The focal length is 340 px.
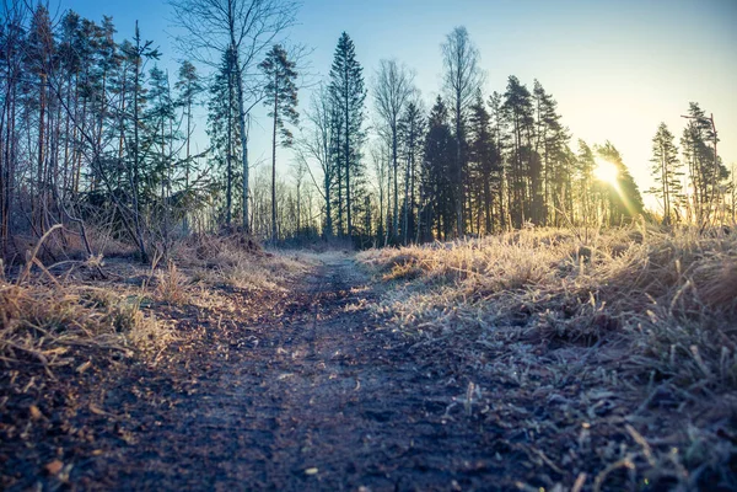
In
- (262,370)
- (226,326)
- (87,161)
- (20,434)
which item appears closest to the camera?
(20,434)

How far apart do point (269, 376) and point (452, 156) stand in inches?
1035

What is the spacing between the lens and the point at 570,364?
1.96 metres

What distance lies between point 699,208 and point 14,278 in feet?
21.7

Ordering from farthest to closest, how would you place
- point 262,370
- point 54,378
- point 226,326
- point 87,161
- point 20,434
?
1. point 87,161
2. point 226,326
3. point 262,370
4. point 54,378
5. point 20,434

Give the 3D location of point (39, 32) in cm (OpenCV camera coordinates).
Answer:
(-369, -239, 380)

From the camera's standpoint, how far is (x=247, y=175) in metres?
11.4

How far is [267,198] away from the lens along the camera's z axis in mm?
44688

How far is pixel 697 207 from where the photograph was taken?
3.16m

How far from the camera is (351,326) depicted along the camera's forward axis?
3590mm

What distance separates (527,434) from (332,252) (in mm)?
22294

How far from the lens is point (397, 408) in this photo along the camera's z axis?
1.73 metres

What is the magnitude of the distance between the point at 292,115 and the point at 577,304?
76.6 ft

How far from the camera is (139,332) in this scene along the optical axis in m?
2.36

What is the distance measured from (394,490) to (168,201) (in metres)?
5.91

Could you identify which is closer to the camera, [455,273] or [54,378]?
[54,378]

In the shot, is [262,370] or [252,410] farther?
[262,370]

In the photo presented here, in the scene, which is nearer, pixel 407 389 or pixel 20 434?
pixel 20 434

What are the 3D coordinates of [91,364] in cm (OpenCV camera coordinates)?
(-158, 68, 193)

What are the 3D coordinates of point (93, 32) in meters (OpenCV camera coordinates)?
(-11.32, -8.79, 13.95)

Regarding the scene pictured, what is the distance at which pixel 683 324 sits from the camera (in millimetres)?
1879

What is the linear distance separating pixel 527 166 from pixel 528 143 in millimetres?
2000

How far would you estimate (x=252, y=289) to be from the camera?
552 cm
